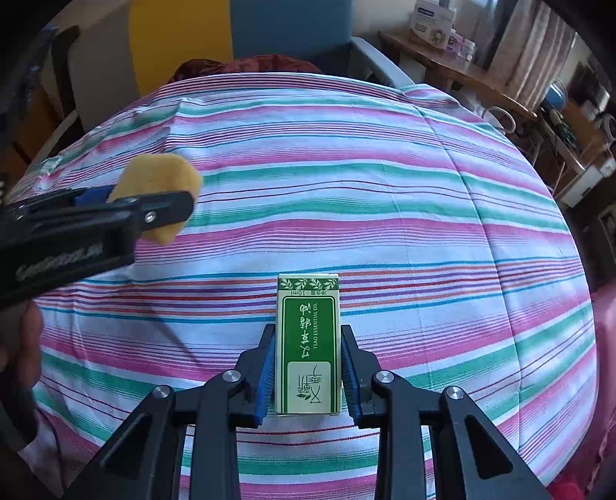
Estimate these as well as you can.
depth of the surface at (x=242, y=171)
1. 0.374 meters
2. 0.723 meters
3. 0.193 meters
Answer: 3.
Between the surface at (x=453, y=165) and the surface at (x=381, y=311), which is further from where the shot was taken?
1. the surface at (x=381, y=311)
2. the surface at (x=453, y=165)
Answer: 2.
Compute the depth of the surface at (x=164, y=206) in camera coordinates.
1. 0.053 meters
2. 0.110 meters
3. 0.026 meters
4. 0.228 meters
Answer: 2.
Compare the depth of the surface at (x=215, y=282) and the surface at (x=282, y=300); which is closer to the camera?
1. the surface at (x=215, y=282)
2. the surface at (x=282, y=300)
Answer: 2.
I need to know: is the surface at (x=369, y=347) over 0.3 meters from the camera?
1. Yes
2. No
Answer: 2.
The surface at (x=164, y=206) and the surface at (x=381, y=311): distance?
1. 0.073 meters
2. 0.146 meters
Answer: 2.
